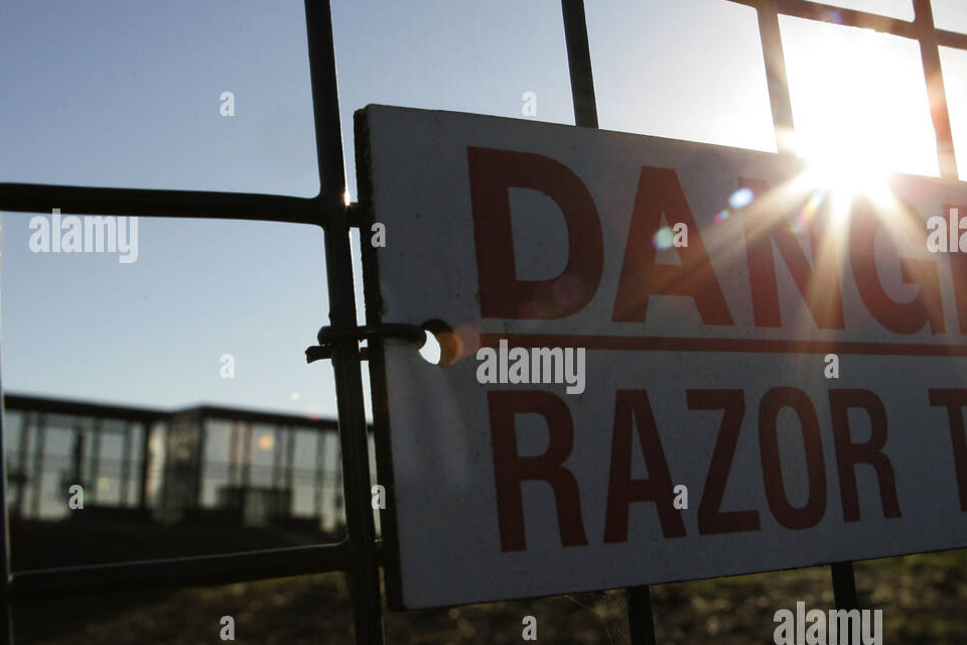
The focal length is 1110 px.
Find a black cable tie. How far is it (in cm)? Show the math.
Location: (362, 334)
Edges: (303, 353), (424, 329)
Apparent span = sqrt((424 - 303)^2 + (353 - 329)^2) = 123 px
Actual span: about 2.5 cm
Depth = focal length * actual span / apparent span = 1110 * 2.5 / 123 = 22.6 cm
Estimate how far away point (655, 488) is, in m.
0.25
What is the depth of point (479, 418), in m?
0.23
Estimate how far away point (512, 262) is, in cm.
24.0
